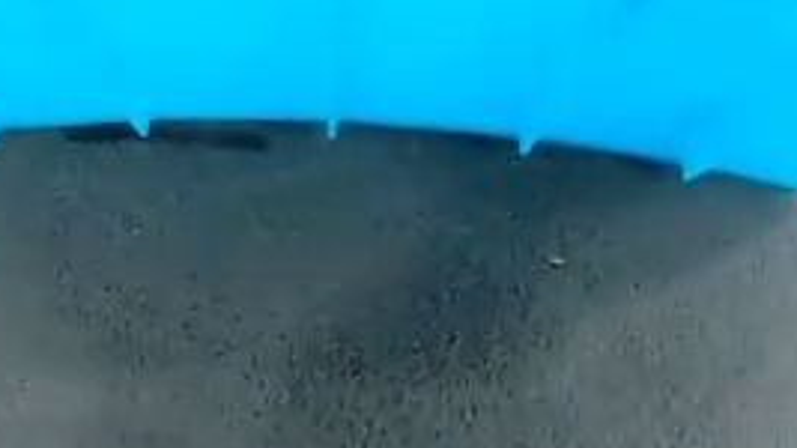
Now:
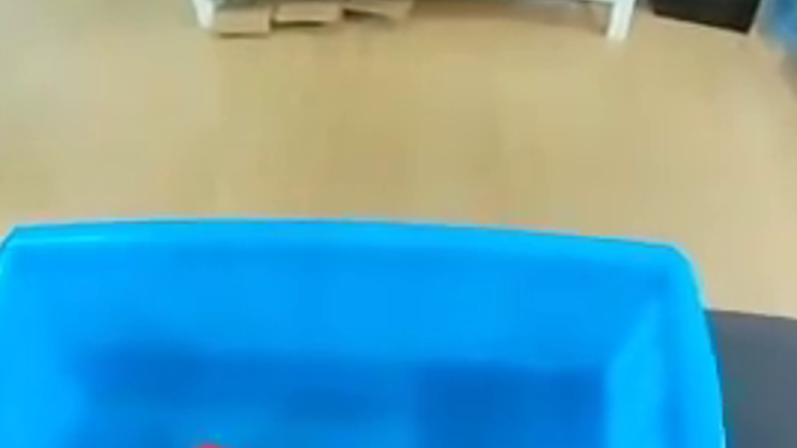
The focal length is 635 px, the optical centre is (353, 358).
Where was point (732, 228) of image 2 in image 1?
out of view
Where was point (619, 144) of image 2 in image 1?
out of view
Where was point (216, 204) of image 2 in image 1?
out of view
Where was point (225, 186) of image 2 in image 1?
out of view
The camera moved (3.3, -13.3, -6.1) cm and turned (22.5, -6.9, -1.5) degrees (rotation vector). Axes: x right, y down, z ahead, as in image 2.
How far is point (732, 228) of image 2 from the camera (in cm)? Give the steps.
Match in image 1: out of view, so can't triangulate
Estimated depth ≈ 110.2 cm
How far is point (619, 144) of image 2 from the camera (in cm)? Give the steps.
Match in image 1: out of view, so can't triangulate
Estimated depth ≈ 121.8 cm
